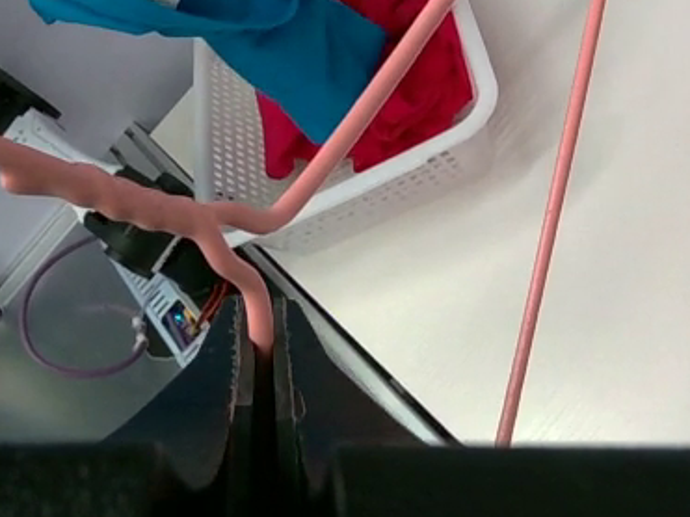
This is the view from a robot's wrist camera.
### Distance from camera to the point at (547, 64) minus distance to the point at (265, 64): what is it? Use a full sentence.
Relative to the camera, the point at (547, 64) is deeper than the point at (265, 64) by 10.3 cm.

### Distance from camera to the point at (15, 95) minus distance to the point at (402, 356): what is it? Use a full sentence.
Relative to the camera, the point at (15, 95) is deeper than the point at (402, 356) by 13.0 cm.

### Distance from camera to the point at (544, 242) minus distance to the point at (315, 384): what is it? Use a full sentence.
Relative to the camera, the point at (544, 242) is deeper than the point at (315, 384) by 44.7 cm.

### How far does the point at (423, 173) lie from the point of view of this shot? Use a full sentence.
The point at (423, 173) lies at roughly 56.0 cm from the camera.

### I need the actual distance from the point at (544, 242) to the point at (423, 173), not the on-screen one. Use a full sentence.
Measured point to point, the point at (544, 242) and the point at (423, 173) are 10.1 cm apart.

